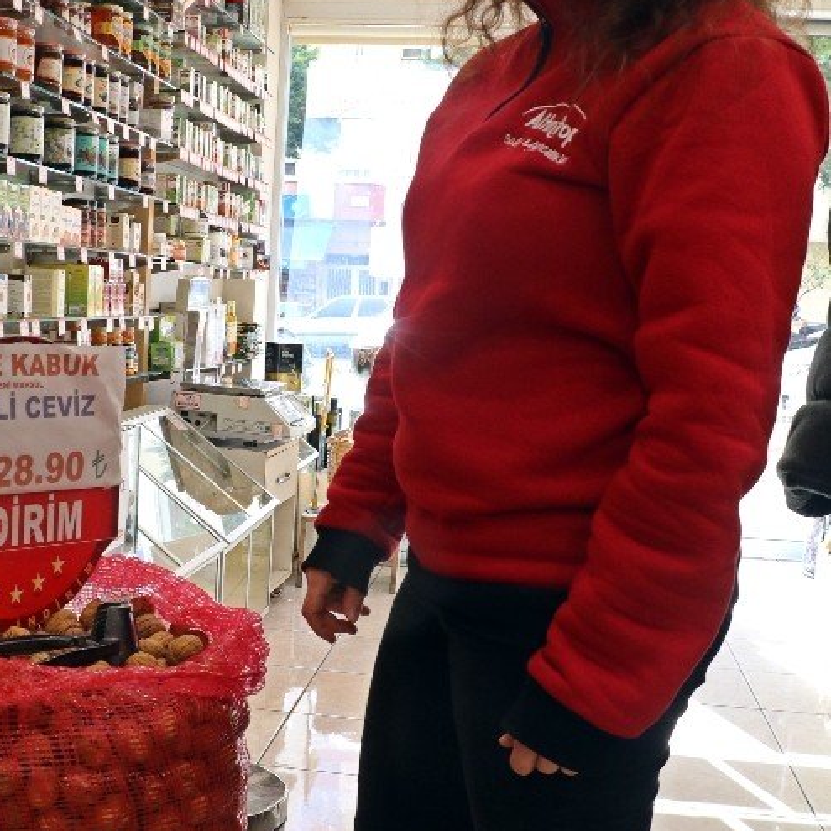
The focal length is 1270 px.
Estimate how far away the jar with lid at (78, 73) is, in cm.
439.5
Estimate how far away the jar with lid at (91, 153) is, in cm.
459.0
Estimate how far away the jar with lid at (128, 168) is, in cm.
511.7
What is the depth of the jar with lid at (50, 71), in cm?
419.9
